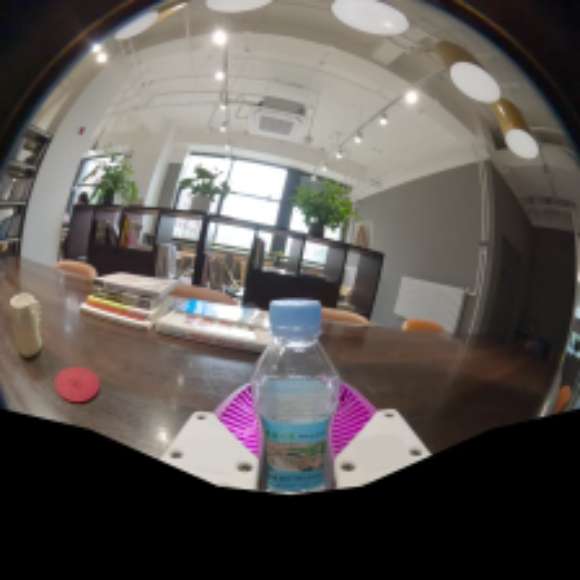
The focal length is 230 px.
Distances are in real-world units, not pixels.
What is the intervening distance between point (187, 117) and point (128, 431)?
641.7 cm

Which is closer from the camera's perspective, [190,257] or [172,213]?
[172,213]

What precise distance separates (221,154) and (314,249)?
12.844 ft

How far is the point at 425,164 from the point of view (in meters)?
3.302

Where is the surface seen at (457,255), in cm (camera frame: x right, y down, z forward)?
(242.8, -50.1, 261.5)

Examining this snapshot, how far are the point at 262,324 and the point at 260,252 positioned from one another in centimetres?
111.2

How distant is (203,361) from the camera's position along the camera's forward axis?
0.390 metres

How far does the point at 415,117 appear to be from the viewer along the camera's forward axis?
2.489 metres

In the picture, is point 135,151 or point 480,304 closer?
point 480,304

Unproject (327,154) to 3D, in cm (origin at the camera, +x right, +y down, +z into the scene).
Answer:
(102.5, -376.6, 544.5)

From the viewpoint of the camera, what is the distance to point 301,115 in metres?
2.676

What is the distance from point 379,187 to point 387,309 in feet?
10.023

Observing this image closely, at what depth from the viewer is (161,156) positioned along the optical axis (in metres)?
4.499

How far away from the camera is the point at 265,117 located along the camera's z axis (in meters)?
2.797

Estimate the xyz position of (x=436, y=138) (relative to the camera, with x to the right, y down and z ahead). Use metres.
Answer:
(2.658, -2.753, 2.720)

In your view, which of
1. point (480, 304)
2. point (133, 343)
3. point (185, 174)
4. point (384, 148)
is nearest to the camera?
point (133, 343)

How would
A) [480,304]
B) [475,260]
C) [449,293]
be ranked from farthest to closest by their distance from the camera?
[449,293], [475,260], [480,304]

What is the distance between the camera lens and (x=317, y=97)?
303.3cm

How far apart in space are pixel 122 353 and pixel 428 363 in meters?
0.780

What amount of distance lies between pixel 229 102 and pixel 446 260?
13.150 ft

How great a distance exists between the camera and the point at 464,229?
2456mm

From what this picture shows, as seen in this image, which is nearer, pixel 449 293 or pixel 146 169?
pixel 449 293

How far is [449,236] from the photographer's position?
2.798 metres
